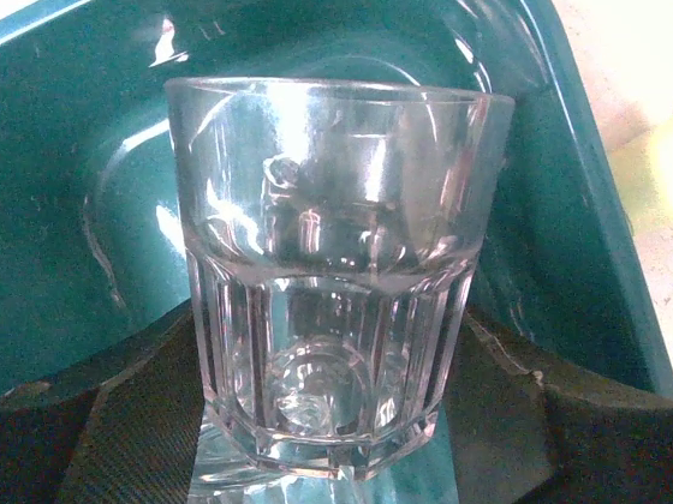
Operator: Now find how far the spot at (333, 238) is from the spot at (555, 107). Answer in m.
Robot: 0.056 meters.
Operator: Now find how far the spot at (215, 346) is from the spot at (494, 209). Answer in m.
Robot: 0.098 meters.
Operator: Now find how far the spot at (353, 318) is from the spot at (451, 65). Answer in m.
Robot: 0.084 meters.
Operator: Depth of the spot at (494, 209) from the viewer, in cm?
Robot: 15.1 centimeters.
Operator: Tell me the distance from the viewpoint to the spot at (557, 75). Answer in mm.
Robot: 94 millimeters.
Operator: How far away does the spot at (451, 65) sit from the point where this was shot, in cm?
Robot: 13.3 centimeters.
